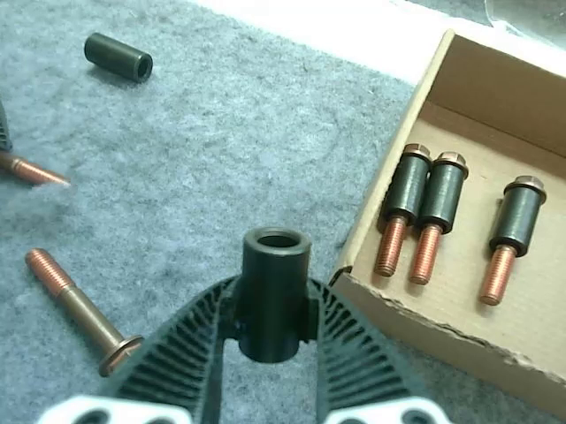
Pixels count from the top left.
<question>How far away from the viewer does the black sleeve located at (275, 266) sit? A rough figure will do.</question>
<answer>Around 0.11 meters.</answer>
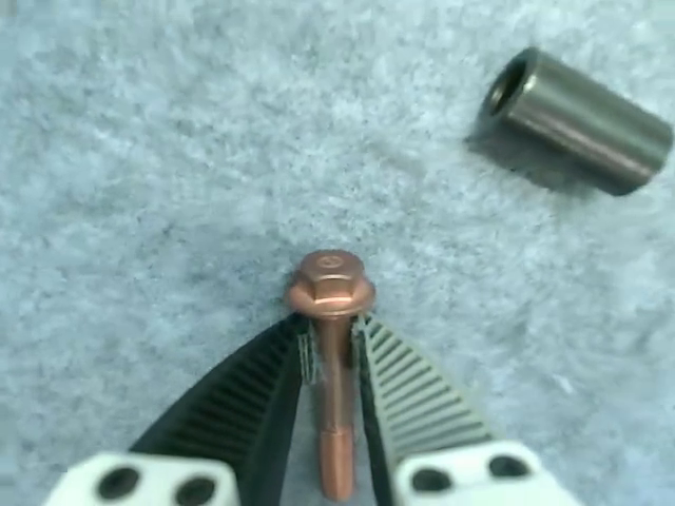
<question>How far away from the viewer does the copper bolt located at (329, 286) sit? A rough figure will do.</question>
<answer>Around 0.10 meters.</answer>
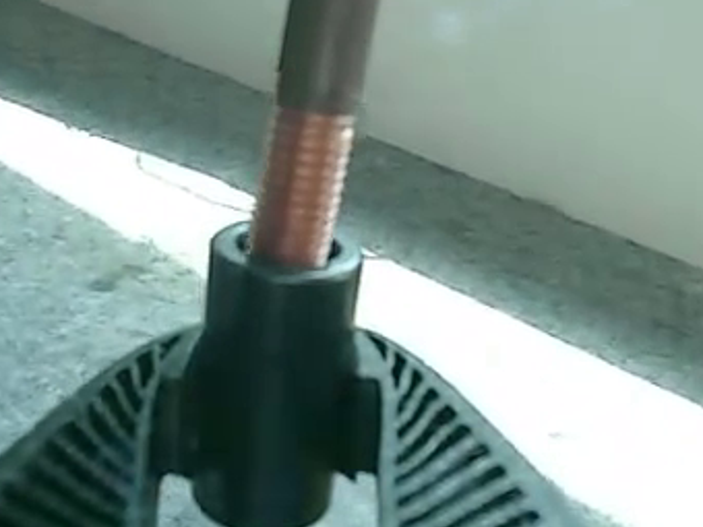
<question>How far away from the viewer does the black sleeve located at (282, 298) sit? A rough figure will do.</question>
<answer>Around 0.11 meters.</answer>
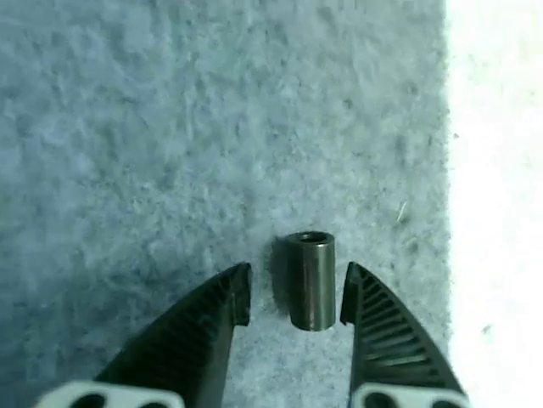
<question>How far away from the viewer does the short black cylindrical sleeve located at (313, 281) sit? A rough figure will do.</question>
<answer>Around 0.14 meters.</answer>
